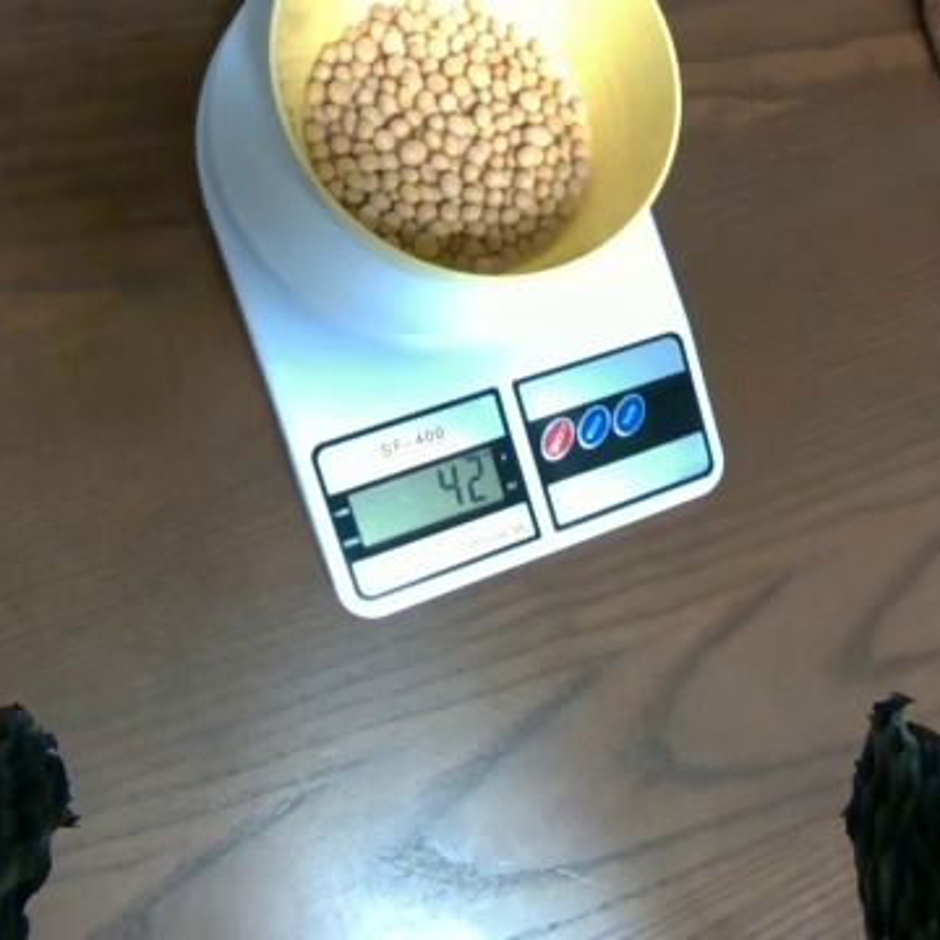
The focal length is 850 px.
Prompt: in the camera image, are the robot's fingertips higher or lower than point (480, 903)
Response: In the camera image, the robot's fingertips appear higher than point (480, 903).

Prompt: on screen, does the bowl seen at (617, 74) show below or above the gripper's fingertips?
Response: In the image, the bowl seen at (617, 74) is above the gripper's fingertips.

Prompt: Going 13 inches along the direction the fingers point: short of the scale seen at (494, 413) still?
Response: No

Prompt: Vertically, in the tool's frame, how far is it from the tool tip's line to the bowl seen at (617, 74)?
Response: 2.6 inches up in the tool frame.

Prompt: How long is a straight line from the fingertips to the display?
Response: My estimate: 7.8 inches.

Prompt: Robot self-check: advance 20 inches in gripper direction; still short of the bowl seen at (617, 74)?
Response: No

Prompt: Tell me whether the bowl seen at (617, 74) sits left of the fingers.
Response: No

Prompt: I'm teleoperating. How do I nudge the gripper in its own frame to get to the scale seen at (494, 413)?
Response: Move 0.4 inches right, 1.6 inches down and 7.9 inches forward.

